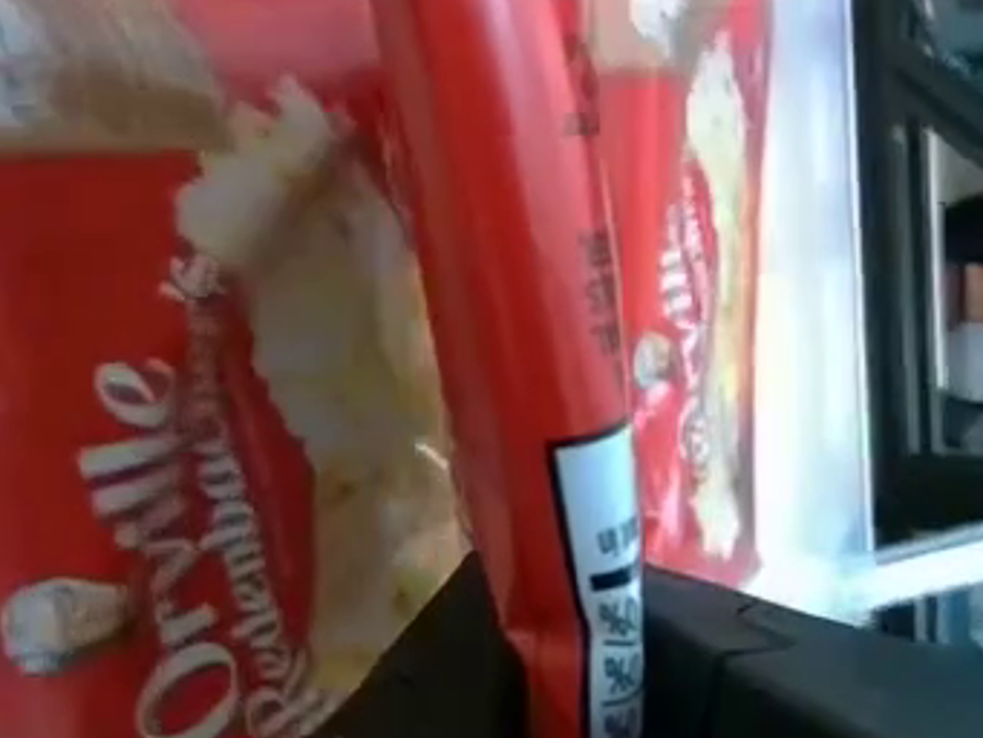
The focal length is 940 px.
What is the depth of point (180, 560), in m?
0.123
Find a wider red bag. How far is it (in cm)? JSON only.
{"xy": [136, 425], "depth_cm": 11.8}
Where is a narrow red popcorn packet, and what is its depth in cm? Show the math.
Location: (494, 252)
Edge pixels: (456, 429), (632, 398)
Size in the image = sqrt((632 - 456)**2 + (429 - 398)**2) = 179 px
True size ~ 1.4 cm
Depth = focal length * true size / size in the image = 940 * 1.4 / 179 = 7.4 cm
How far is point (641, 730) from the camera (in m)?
0.065
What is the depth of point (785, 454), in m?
0.413
